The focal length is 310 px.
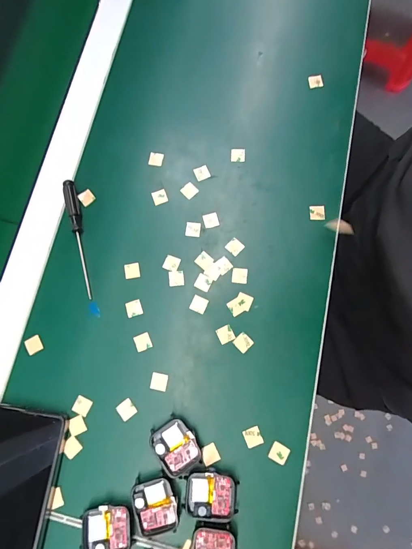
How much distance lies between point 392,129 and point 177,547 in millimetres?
1586

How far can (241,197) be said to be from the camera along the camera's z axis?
33.8 cm

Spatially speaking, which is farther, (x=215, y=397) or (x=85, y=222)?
(x=85, y=222)

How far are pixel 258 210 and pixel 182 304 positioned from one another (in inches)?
5.12

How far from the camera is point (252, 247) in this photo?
0.33 meters

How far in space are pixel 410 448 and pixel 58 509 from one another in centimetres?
101.3

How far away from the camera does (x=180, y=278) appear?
0.32m

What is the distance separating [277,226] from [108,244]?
18.4 centimetres

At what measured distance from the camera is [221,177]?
1.139ft

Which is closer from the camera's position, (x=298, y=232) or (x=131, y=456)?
(x=131, y=456)

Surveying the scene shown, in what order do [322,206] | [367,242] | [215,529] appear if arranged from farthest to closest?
[367,242], [322,206], [215,529]

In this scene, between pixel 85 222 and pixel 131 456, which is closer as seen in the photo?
pixel 131 456

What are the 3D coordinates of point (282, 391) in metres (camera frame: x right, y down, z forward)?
(0.073, 0.112, 0.297)

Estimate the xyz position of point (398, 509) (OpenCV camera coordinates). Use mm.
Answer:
(553, 676, 891)

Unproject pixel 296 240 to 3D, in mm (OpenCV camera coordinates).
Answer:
(96, -36, 328)

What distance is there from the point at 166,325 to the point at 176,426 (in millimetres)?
95

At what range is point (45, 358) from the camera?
1.033 feet

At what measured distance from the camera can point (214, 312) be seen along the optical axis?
31.5 cm

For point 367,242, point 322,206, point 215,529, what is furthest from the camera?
point 367,242

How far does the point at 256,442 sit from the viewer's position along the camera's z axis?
0.29 metres

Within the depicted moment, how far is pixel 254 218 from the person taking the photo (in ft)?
1.10

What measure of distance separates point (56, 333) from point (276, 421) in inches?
9.25

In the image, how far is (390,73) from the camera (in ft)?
3.72
